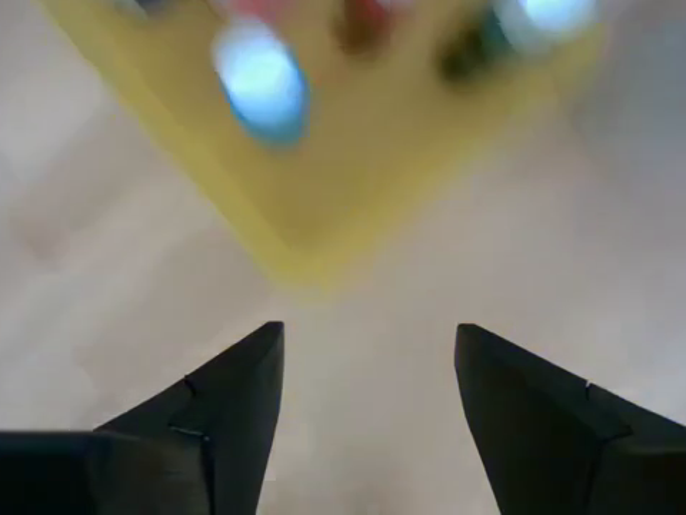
Which lies at a shorter distance from the camera: the spot at (499, 73) or the spot at (629, 405)?
A: the spot at (629, 405)
B: the spot at (499, 73)
A
how far is it the spot at (499, 73) to the spot at (629, 405)
A: 24 centimeters
B: 51 centimeters
C: 222 centimeters
D: 106 centimeters
A
i need the depth for the spot at (556, 49)
A: 27 centimeters
B: 17 centimeters
C: 43 centimeters
D: 11 centimeters
A
Please estimate how far the spot at (438, 242) lies from the spot at (256, 386).
A: 22 centimeters
B: 35 centimeters
A
Would the spot at (256, 386) be farther from the viewpoint than the spot at (655, 158)?
A: Yes
B: No
B
